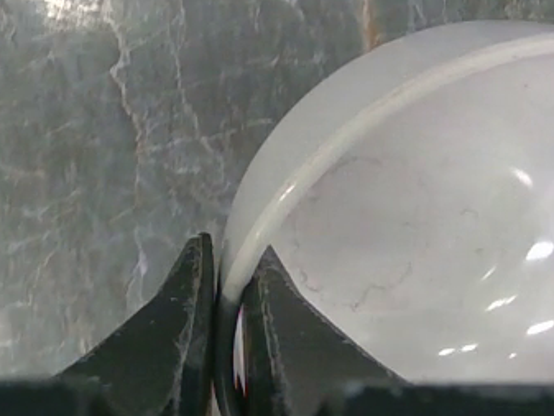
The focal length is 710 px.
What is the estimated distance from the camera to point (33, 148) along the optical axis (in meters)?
0.214

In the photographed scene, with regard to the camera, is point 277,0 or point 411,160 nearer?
point 411,160

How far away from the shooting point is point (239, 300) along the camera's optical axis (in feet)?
0.365

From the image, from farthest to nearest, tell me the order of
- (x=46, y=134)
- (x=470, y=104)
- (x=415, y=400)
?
(x=46, y=134) > (x=470, y=104) > (x=415, y=400)

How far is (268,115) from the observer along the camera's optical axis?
0.233 m

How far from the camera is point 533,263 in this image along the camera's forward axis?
0.167m

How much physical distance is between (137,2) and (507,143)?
123mm

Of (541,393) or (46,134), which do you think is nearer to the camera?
(541,393)

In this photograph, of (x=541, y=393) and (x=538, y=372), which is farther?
(x=538, y=372)

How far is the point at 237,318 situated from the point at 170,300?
0.013 meters

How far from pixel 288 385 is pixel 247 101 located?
16.5 cm

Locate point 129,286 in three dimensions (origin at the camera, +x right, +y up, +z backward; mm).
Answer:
(-47, -25, -226)

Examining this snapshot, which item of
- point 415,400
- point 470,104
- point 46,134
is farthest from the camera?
point 46,134

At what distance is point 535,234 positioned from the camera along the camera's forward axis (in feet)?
0.540

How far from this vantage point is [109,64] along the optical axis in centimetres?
21.7

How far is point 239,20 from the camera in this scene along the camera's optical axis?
0.744 feet

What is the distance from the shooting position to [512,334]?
0.170 metres

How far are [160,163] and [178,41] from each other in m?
0.039

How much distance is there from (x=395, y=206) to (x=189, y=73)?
9.4 centimetres

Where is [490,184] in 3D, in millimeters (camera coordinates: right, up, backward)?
(47, 5, -160)

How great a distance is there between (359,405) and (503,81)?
122mm

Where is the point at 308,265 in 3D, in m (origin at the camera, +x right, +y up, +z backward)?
(0.007, -0.012, -0.158)

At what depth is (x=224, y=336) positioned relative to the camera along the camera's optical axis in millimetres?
92
